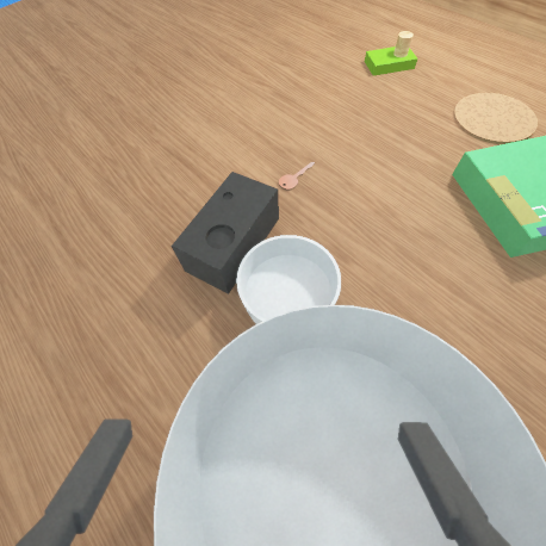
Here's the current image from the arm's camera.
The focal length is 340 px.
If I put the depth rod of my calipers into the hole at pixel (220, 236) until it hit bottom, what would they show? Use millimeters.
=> 5 mm.
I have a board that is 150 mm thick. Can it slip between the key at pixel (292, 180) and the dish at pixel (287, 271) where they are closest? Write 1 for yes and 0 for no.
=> 0
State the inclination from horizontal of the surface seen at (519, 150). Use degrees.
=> 0°.
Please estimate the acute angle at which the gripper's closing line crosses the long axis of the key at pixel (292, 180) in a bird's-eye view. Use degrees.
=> 43°.
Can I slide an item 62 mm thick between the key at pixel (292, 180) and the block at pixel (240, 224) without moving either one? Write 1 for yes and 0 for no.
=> 0
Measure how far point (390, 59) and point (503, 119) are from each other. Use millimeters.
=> 174 mm.
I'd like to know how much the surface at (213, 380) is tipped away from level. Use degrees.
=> 88°.
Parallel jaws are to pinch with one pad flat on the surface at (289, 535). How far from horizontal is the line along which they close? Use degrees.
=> 90°.
